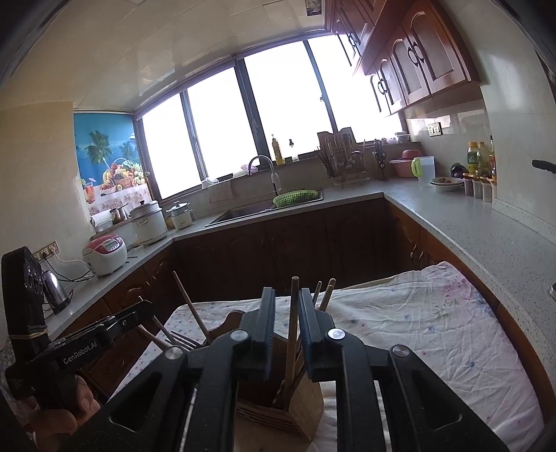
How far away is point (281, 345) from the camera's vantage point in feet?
0.647

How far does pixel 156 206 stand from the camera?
4.682ft

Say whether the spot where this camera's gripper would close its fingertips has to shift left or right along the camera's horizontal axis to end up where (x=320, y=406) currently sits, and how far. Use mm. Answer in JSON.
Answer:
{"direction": "right", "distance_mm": 48}

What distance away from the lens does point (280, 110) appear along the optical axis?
1635 millimetres

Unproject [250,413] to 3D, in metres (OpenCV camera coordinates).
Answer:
(-0.035, 0.197, 0.180)

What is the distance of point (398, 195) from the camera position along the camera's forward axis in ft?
3.019

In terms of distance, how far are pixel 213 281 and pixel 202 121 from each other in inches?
59.80

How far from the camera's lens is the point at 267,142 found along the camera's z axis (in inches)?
69.01

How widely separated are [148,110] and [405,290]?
2702 millimetres

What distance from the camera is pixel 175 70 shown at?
137.5cm

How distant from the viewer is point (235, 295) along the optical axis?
4.874 feet

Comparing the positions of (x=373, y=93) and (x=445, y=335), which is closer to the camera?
(x=445, y=335)

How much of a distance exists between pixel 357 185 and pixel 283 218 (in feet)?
1.891

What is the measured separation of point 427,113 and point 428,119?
0.050 meters

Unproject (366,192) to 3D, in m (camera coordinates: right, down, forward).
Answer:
(0.480, -0.263, 1.142)

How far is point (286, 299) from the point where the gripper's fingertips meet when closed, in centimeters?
38.9

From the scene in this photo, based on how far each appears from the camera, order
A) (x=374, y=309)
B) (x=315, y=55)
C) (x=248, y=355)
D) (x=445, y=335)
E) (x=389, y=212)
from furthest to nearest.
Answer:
(x=315, y=55), (x=389, y=212), (x=374, y=309), (x=445, y=335), (x=248, y=355)

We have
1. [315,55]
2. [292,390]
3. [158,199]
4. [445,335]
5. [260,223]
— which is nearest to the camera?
[292,390]

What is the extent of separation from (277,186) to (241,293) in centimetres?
81.8

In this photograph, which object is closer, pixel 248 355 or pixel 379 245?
pixel 248 355

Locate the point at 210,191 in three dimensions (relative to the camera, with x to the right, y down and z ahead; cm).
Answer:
(-64.1, -42.0, 179.8)

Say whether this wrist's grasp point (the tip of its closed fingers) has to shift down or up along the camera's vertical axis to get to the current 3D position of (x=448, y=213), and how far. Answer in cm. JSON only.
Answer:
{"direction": "up", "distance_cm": 12.3}

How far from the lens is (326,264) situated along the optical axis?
1.285 meters

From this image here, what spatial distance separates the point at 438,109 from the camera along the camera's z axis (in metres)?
0.903

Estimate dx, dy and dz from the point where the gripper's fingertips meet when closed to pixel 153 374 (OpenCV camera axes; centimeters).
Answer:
(-4.3, 0.7, -8.0)

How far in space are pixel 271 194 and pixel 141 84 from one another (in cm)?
173.9

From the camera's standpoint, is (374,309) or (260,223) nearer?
(374,309)
